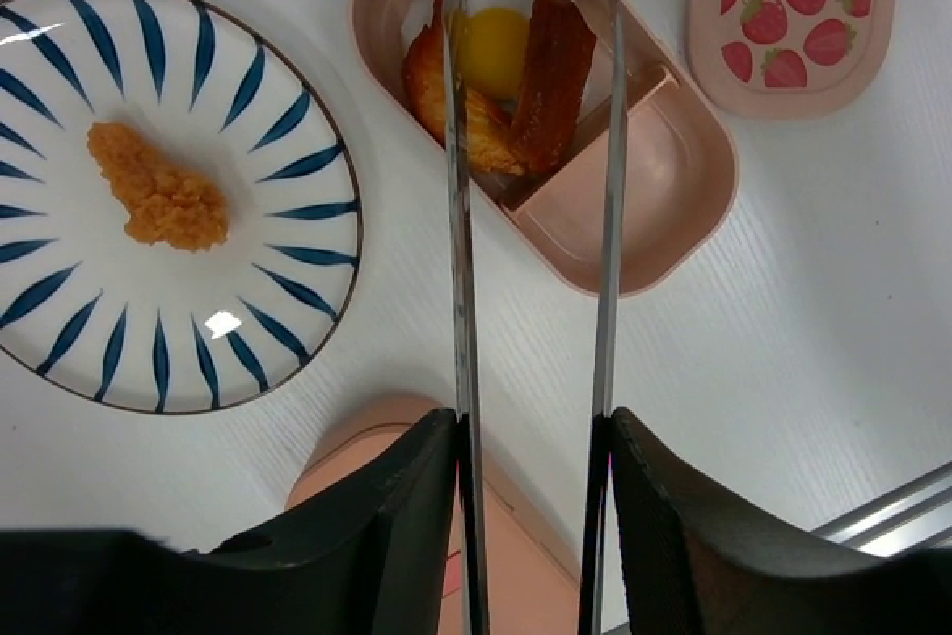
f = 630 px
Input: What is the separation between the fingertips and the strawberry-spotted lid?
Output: 26.3 centimetres, roughly.
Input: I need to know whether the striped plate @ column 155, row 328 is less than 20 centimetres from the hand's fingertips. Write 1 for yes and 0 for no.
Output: 0
